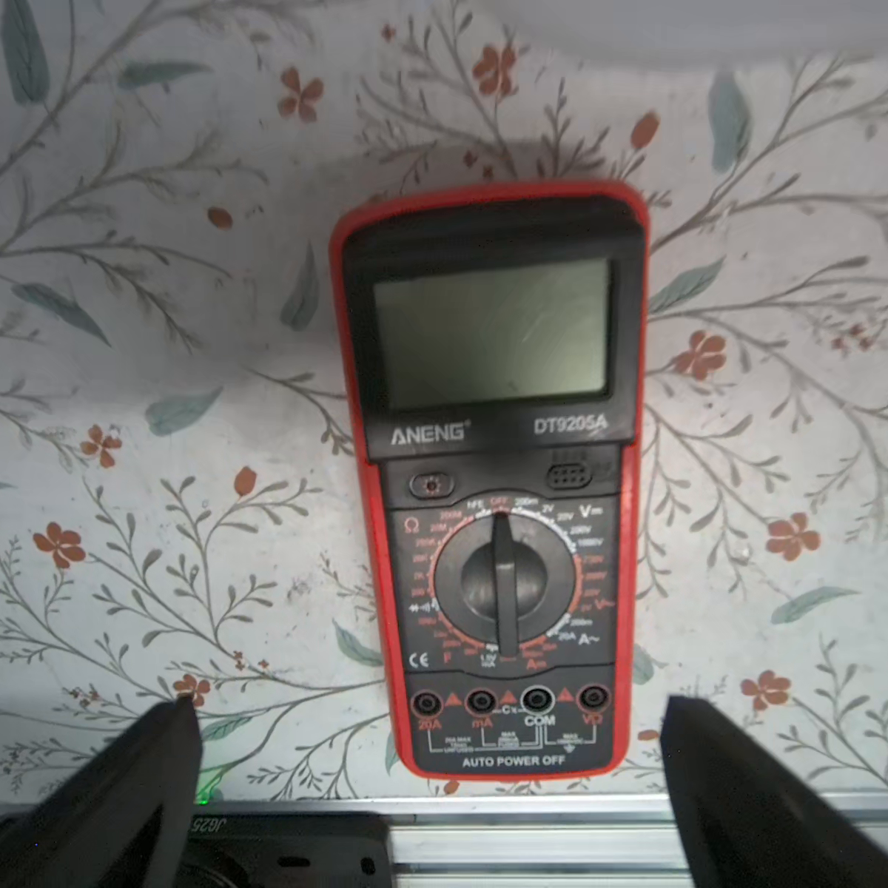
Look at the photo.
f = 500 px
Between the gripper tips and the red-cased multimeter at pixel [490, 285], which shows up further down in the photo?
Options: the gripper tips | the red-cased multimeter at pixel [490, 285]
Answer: the gripper tips
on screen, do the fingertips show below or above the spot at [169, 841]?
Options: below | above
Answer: above
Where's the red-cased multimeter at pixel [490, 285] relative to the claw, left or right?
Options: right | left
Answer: right
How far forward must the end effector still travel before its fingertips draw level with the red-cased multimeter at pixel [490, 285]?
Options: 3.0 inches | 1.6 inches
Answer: 3.0 inches
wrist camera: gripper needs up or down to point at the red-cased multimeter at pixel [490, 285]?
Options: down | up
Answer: up
